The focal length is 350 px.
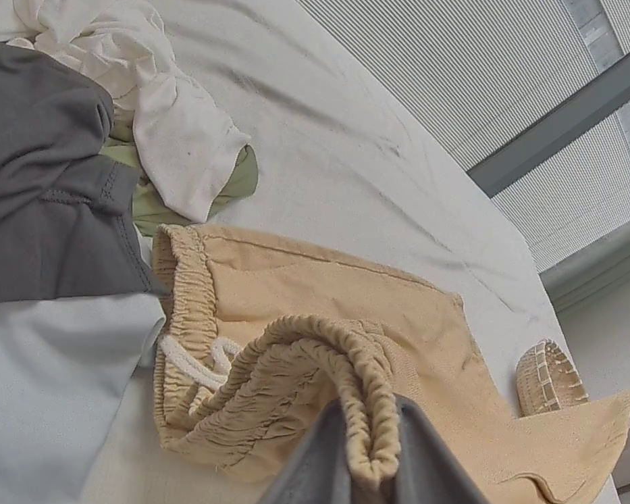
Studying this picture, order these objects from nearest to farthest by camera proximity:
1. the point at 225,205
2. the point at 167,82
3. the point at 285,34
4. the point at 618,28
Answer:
the point at 167,82 → the point at 225,205 → the point at 285,34 → the point at 618,28

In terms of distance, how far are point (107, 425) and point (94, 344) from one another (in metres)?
0.045

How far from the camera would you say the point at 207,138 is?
10.82 inches

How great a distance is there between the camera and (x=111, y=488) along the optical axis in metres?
0.157

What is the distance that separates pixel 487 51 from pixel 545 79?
0.933 ft

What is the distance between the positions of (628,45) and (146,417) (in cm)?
175.9

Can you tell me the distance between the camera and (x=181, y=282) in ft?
0.698

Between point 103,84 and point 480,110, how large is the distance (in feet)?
4.406

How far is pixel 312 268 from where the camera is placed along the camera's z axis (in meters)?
0.328

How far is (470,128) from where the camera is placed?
126.2 centimetres

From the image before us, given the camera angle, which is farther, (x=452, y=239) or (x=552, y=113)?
(x=552, y=113)

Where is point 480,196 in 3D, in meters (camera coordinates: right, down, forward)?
(0.604, -0.199, 1.180)

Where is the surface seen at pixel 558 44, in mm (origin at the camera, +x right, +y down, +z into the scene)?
(892, -766, 968)

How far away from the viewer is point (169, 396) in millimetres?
158

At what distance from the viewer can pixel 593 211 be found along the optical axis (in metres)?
1.378

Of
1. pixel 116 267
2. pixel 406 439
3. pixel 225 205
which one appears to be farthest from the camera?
pixel 225 205

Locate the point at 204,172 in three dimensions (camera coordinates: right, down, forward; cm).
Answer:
(-9.0, -6.2, 27.4)

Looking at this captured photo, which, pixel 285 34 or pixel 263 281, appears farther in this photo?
pixel 285 34

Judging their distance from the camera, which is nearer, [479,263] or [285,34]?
[285,34]

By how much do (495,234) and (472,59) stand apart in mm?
645

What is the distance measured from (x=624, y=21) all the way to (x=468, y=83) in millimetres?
712

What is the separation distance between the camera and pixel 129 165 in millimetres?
218

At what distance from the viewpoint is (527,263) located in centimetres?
120.1
